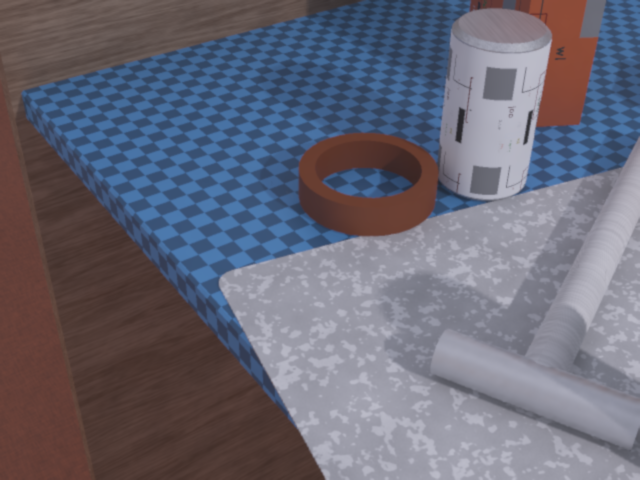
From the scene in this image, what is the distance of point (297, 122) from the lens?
727 mm

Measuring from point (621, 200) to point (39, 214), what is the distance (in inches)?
20.95

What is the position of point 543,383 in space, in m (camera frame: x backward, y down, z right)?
(-0.457, 0.075, 0.116)

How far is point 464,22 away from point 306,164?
14.6 centimetres

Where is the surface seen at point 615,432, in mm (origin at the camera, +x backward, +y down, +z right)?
(-443, 97, 149)

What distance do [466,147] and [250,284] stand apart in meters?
0.180

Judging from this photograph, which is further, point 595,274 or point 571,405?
point 595,274

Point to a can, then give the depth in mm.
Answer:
(491,102), 583 mm

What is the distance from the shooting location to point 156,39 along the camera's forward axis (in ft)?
2.682

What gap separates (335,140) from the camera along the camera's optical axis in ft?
2.147

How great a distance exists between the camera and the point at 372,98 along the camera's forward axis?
0.762 m

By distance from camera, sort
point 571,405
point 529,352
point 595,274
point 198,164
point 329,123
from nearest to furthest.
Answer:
1. point 571,405
2. point 529,352
3. point 595,274
4. point 198,164
5. point 329,123

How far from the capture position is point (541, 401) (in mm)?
457

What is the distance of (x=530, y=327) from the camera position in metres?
0.528

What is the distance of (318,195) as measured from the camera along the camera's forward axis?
1.958 ft

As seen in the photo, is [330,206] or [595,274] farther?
[330,206]

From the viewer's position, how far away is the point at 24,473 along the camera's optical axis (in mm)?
1450

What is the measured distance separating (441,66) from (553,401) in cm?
43.5
